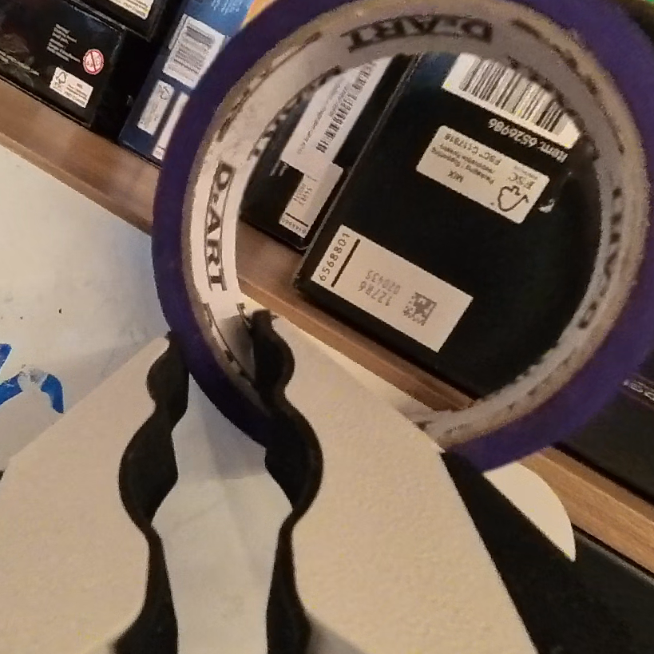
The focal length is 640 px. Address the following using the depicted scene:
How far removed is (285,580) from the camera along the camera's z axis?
0.074 m

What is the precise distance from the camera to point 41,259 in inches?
6.47

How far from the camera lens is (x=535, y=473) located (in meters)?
0.147

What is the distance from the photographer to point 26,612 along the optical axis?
6.5 centimetres

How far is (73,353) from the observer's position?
0.164 metres

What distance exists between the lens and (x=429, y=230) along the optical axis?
0.170 meters

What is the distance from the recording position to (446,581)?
77 millimetres
